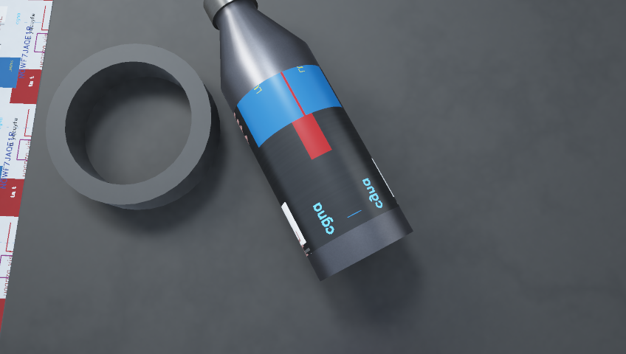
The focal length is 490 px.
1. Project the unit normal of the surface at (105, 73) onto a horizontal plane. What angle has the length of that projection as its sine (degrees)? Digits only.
90
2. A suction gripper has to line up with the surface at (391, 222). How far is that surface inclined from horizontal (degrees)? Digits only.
39
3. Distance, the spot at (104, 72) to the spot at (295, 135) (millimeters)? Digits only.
137
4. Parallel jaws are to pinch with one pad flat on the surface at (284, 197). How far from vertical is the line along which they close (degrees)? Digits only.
60
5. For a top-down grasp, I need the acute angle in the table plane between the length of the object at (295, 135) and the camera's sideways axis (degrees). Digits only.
62
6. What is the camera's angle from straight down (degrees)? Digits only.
11
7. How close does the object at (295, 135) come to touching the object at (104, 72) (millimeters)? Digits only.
10
